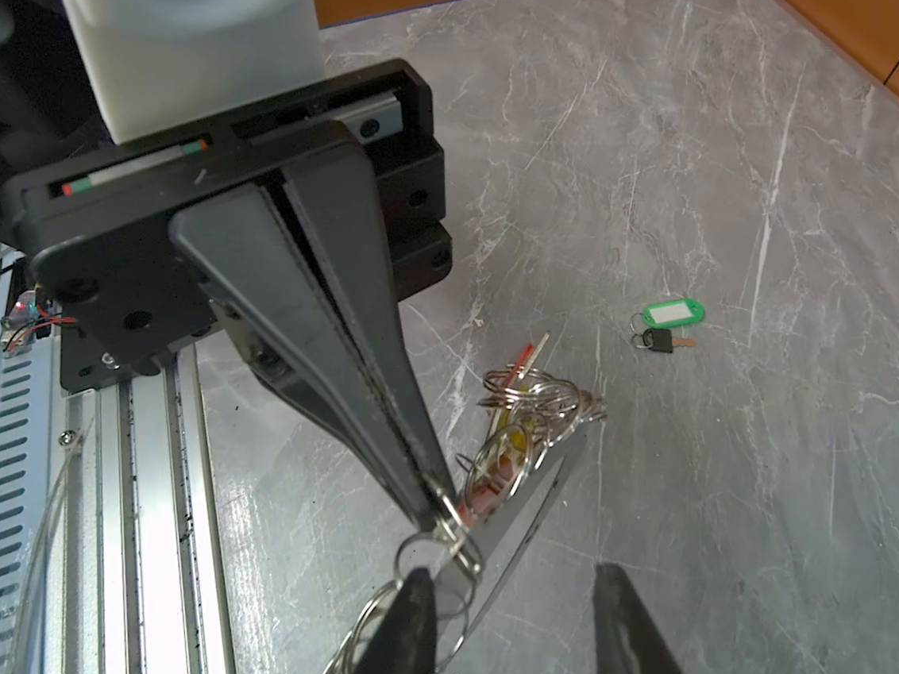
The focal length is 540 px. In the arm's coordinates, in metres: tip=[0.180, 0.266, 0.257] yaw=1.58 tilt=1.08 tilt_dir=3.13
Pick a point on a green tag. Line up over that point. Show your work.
Green tag: at (678, 313)
Going straight down, the gripper lands at: (492, 655)
Gap right in the picture ~ 0.142 m
Gap up in the picture ~ 0.209 m
Picture right, in the arm's axes = (cos(yaw), sin(yaw)) = (cos(1.58), sin(1.58)) = (-0.009, 1.000)
Picture up, in the arm's axes = (-sin(yaw), cos(yaw)) = (-1.000, -0.009)
Move = gap right * picture right + gap up * picture up = 0.142 * (-0.009, 1.000) + 0.209 * (-1.000, -0.009) = (-0.210, 0.140) m
New position = tip + move = (0.180, 0.266) + (-0.210, 0.140) = (-0.030, 0.406) m
Distance to move = sqrt((-0.210)**2 + 0.140**2) = 0.252 m
Lined up before moving (within 0.02 m)? 0.252 >= 0.02, so no
